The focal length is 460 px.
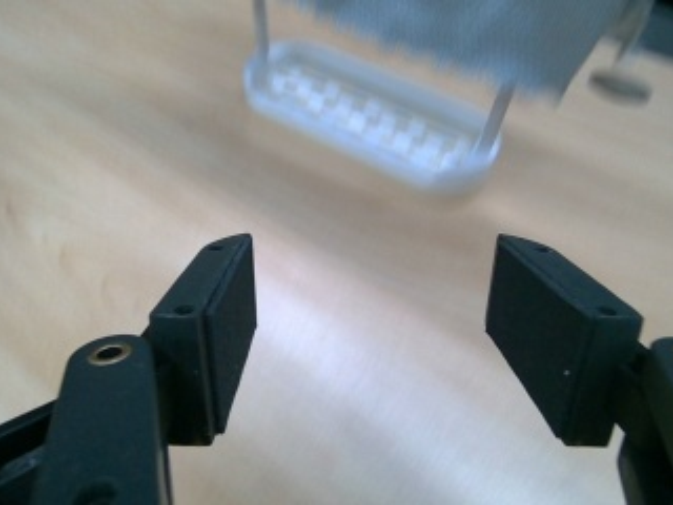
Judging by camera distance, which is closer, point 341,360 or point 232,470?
point 232,470

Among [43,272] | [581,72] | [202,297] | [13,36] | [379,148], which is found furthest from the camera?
[581,72]

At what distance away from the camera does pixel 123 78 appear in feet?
1.030

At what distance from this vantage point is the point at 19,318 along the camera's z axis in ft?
0.612

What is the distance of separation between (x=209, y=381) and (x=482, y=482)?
12.8 cm

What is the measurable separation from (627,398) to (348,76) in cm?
27.5

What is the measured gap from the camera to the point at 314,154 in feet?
0.899

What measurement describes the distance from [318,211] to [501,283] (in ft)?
0.498

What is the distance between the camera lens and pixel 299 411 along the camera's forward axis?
0.564ft

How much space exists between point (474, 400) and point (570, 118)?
247 millimetres

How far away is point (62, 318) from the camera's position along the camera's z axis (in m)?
0.189

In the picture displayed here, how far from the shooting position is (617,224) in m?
0.259

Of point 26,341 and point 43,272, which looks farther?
point 43,272

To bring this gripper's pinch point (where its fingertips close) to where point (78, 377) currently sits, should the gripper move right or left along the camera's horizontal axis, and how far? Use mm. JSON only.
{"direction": "left", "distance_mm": 44}

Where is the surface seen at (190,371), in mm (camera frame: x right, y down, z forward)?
(-23, 19, 73)

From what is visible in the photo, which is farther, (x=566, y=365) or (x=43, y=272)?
(x=43, y=272)

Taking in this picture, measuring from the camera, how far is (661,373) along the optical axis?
2.48 inches

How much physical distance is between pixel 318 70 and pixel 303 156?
0.078m

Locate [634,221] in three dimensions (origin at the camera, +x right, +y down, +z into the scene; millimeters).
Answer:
(171, -18, 261)

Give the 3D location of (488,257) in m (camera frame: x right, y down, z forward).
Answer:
(0.077, 0.003, 0.232)

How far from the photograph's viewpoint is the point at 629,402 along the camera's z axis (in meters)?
0.069

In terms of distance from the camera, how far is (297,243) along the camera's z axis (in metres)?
0.227

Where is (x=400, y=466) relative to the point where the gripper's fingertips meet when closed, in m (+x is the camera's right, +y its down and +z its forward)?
(0.014, 0.069, 0.049)

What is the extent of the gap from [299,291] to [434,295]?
0.062m

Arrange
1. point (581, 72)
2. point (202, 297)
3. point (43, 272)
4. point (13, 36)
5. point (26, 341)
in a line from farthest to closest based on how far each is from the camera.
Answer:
point (581, 72) → point (13, 36) → point (43, 272) → point (26, 341) → point (202, 297)

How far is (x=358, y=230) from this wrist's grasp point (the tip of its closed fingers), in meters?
0.125

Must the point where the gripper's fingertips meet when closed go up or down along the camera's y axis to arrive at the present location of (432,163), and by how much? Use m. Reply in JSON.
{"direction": "up", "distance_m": 0.057}
